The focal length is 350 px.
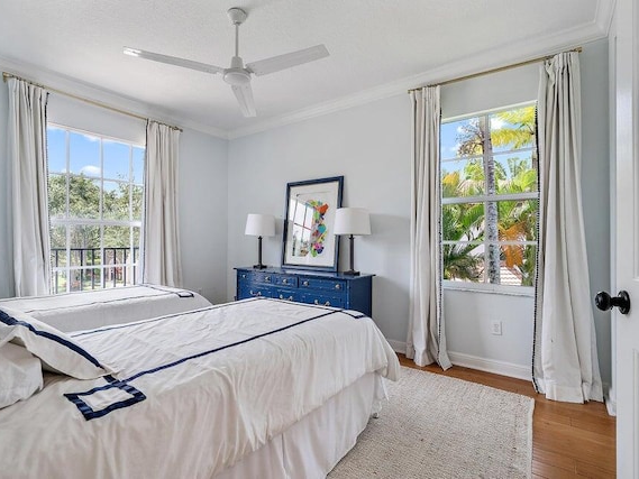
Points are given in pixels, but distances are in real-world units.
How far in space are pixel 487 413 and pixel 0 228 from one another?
4195mm

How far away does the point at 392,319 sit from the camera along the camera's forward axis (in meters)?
3.65

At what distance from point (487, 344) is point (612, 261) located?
1153 mm

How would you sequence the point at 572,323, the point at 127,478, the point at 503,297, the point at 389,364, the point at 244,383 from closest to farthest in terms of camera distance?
1. the point at 127,478
2. the point at 244,383
3. the point at 389,364
4. the point at 572,323
5. the point at 503,297

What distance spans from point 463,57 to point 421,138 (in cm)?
74

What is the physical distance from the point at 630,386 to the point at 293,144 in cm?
395

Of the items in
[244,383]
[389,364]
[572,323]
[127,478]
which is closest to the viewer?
[127,478]

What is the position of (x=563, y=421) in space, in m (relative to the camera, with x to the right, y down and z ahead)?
(1.57, 1.17, 2.30)

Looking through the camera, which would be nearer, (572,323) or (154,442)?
(154,442)

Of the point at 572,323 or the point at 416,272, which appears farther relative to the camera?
the point at 416,272

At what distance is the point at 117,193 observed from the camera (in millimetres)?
3982

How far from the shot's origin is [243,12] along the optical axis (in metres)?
2.35

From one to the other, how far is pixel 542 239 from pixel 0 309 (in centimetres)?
330

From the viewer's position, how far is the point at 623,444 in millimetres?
1046

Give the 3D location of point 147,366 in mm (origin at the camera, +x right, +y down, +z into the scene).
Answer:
(-636, 469, 1270)

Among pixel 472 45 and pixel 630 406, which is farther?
pixel 472 45

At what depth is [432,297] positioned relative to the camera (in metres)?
3.24

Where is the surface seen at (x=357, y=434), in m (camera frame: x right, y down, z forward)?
(0.21, 1.10, 1.97)

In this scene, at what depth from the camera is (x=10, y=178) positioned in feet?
9.91

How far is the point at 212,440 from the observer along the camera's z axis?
1.12m

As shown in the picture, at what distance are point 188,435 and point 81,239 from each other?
3.46 m

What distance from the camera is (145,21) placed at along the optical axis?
2475 millimetres

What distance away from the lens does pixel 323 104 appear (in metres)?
4.06
